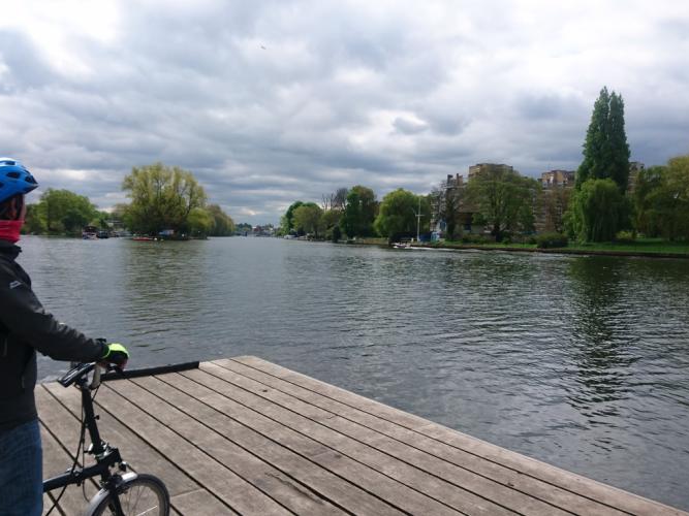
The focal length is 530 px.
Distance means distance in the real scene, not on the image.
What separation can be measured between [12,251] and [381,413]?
431cm

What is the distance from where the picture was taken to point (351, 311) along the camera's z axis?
21.1m

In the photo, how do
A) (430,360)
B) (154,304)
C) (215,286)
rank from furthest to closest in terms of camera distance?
1. (215,286)
2. (154,304)
3. (430,360)

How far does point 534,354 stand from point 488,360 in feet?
5.66

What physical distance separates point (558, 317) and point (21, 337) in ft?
68.8

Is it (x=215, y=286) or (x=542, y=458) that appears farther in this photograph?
(x=215, y=286)

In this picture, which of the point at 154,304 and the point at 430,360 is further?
the point at 154,304

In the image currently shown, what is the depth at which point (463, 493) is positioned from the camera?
13.3 ft

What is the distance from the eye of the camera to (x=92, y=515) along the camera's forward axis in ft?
8.97

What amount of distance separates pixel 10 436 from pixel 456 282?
108 feet

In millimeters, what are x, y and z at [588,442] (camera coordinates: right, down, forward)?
(3888, 2954, 8762)

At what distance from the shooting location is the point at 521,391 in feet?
36.6

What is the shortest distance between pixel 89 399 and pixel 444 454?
309cm

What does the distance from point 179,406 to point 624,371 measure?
37.4ft

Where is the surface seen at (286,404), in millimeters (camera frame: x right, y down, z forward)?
(-652, 1635, 5934)

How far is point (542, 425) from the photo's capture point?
9.33 m

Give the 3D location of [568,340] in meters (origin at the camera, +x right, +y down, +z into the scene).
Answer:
(6.80, 2.50, 16.63)

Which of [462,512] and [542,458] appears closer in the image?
[462,512]

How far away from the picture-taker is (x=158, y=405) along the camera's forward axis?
570 centimetres

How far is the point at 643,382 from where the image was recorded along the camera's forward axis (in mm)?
12275

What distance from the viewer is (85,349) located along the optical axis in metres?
2.42

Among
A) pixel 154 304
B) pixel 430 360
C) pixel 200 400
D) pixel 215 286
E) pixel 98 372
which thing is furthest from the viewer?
pixel 215 286

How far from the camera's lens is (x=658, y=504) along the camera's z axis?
4107mm
